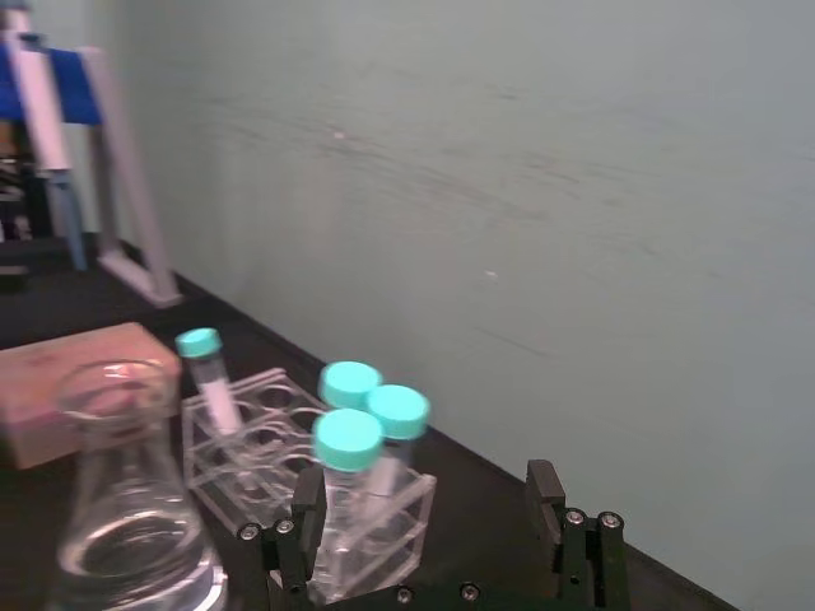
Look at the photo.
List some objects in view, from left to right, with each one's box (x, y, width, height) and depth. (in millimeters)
- pink box: [0, 322, 181, 146], 340 mm
- glass erlenmeyer flask: [50, 360, 177, 251], 224 mm

